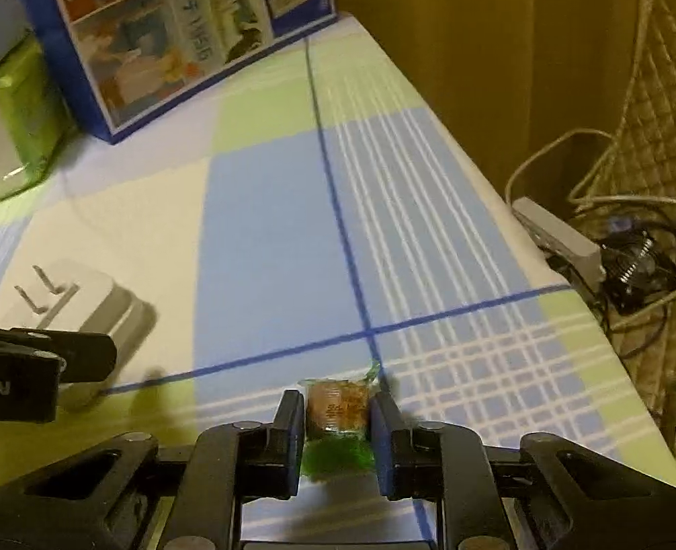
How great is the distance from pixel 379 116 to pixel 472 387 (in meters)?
0.212

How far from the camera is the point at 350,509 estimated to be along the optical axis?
0.156 m

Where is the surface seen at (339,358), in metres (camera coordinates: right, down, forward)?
(0.000, 0.033, 0.200)

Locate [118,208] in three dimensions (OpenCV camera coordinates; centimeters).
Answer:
(-14.3, -4.4, 30.6)

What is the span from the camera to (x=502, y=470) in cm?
8.5

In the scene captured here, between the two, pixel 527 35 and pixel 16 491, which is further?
pixel 527 35

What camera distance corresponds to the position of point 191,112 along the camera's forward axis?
0.387 metres

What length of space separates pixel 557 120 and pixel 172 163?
613mm

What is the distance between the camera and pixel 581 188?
0.718 m

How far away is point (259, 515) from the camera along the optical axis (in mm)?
158

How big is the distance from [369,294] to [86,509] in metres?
0.171

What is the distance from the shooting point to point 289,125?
0.341 meters

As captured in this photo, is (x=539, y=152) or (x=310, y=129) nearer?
(x=310, y=129)

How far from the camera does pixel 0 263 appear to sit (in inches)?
11.44

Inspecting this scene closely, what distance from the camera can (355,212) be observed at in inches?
10.28

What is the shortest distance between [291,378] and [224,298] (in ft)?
0.195

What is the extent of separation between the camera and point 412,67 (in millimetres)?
600

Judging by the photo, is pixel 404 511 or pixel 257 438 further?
pixel 404 511

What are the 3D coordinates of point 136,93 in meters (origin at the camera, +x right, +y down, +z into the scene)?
(-0.164, -0.149, 0.369)

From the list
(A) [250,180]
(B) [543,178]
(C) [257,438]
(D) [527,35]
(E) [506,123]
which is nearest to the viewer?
(C) [257,438]

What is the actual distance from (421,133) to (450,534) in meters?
0.279

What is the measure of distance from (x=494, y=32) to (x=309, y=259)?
1.697 ft

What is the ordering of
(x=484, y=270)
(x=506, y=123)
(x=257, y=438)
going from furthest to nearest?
(x=506, y=123)
(x=484, y=270)
(x=257, y=438)
